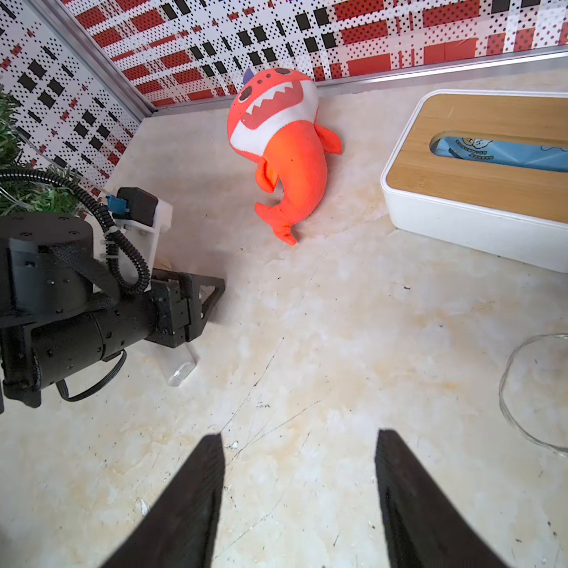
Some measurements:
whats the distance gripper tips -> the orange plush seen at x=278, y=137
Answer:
0.35 m
